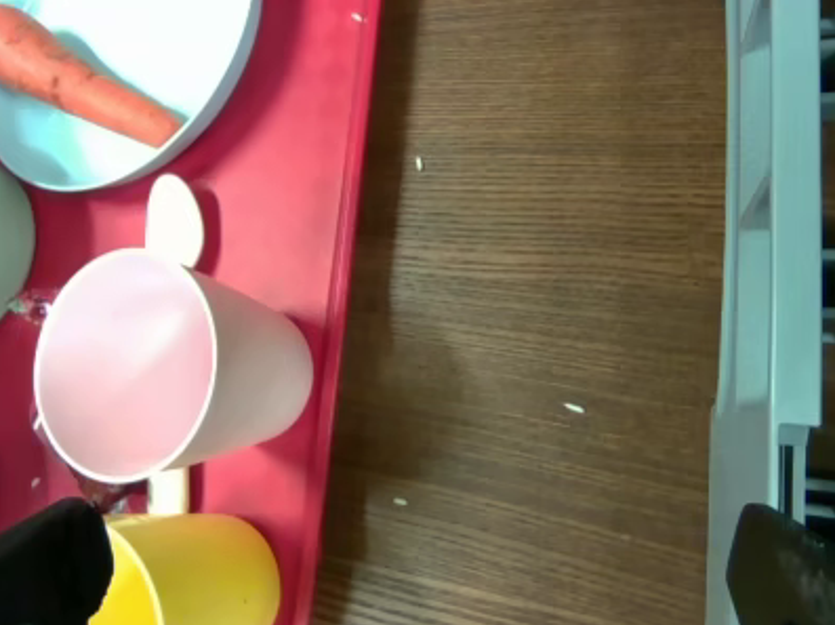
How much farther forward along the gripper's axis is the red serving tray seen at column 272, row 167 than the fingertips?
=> Roughly 23.7 cm ahead of the tips.
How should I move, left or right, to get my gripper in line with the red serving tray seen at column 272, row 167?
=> Going by the photo, left.
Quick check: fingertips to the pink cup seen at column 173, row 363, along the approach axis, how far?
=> 17.0 cm or so.
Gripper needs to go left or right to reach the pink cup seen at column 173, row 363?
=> Left for the pink cup seen at column 173, row 363.
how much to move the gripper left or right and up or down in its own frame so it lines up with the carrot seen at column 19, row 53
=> Move the gripper 20.0 cm left and 3.5 cm up.
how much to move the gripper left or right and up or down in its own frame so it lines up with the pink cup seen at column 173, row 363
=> It's 9.9 cm left and 7.5 cm down.
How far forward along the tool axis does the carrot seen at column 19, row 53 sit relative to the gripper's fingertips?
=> Close to 28.6 cm.
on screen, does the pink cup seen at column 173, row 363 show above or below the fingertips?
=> In the image, the pink cup seen at column 173, row 363 is above the fingertips.
